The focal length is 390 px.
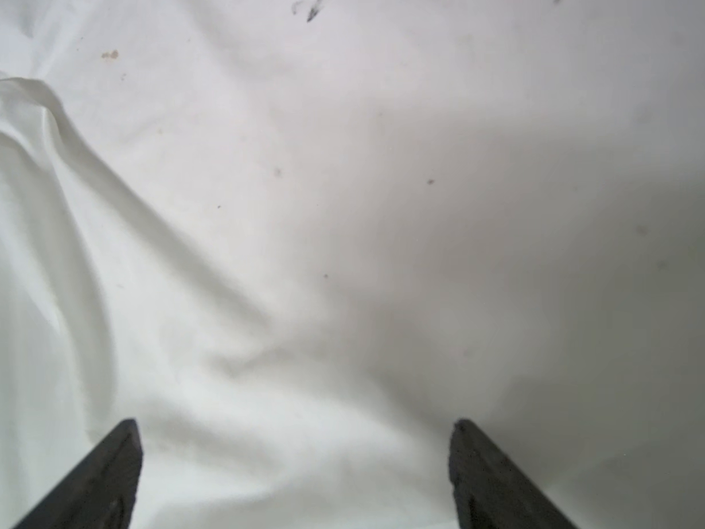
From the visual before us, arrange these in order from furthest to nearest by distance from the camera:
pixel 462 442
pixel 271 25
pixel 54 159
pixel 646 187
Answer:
pixel 54 159 → pixel 271 25 → pixel 646 187 → pixel 462 442

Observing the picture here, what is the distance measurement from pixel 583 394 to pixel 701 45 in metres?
0.095

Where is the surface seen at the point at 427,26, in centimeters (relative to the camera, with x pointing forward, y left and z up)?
(14.0, -2.6, 8.1)

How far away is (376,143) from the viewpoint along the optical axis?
5.70 inches

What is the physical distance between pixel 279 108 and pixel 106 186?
0.118 meters

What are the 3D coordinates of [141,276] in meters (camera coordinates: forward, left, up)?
(0.185, 0.108, -0.006)

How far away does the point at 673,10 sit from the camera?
0.117 m

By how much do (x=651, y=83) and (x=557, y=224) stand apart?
0.043 metres

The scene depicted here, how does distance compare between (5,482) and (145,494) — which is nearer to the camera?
(145,494)

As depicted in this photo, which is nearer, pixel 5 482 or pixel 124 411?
pixel 124 411

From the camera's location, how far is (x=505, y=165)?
0.130 meters

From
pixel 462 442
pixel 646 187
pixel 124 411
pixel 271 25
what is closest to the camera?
pixel 462 442

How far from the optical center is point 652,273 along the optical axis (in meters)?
0.118

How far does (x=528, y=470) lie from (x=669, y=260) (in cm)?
6.8

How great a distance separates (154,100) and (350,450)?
7.25 inches

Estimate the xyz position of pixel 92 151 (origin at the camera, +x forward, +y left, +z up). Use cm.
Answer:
(20.8, 15.7, 6.4)

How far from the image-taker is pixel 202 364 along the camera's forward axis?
6.60 inches

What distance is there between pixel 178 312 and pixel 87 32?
0.625 feet

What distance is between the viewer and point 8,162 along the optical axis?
0.707 ft

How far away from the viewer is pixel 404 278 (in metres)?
0.141

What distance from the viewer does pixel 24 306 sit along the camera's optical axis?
225mm

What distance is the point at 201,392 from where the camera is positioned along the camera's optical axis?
0.549 ft

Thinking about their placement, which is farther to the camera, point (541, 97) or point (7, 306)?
point (7, 306)
